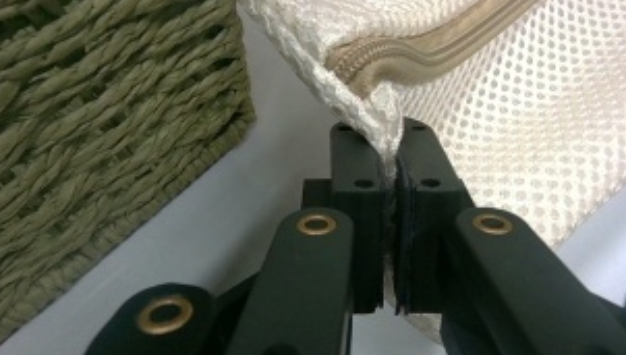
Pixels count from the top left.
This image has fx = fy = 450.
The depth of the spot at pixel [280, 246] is 6.9 cm.
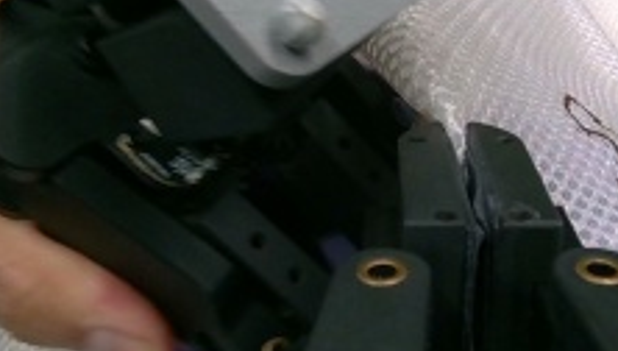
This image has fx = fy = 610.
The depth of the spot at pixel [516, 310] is 9.5 cm.
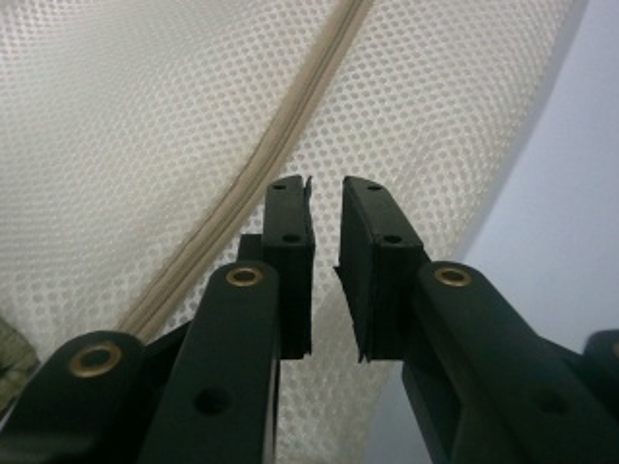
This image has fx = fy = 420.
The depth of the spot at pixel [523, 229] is 14.4 cm.
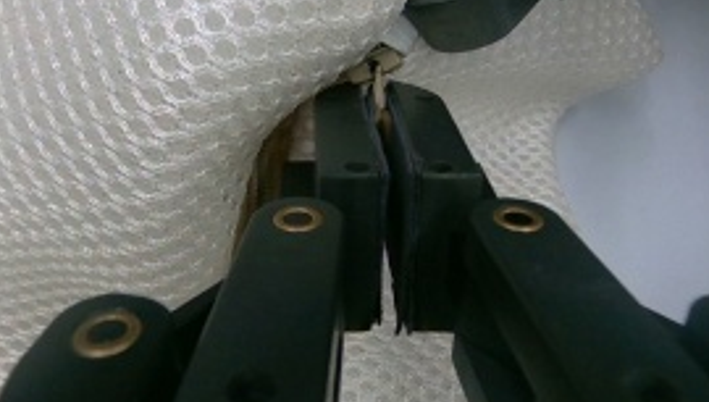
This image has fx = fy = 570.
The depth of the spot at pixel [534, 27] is 13.6 cm.
